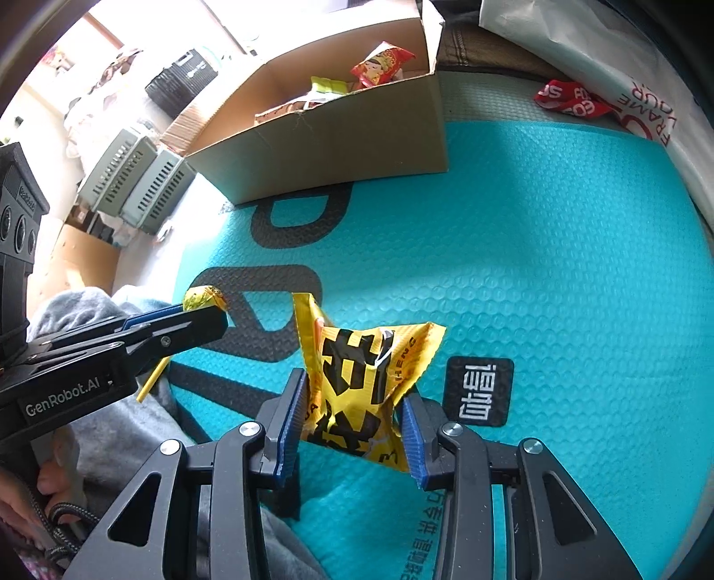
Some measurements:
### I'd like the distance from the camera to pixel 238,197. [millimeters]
260 millimeters

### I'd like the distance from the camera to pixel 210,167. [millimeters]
212 millimeters

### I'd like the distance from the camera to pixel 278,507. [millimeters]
164 millimeters

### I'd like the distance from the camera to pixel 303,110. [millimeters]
145 millimeters

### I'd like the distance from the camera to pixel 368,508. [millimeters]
140 millimeters

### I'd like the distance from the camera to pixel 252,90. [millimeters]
266 millimeters

